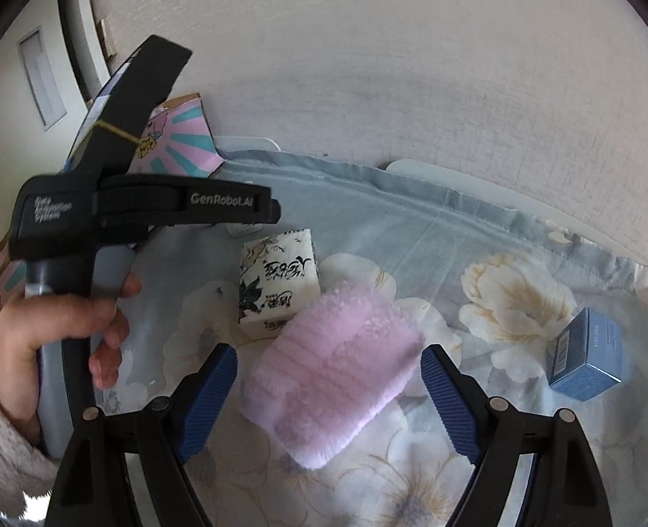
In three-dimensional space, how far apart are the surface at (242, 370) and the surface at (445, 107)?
Around 21.6 cm, point to point.
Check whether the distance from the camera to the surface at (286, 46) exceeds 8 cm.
Yes
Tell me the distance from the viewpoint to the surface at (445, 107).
Roughly 14.8 cm from the viewpoint.
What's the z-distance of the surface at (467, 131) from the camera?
Estimated at 15.2 cm.
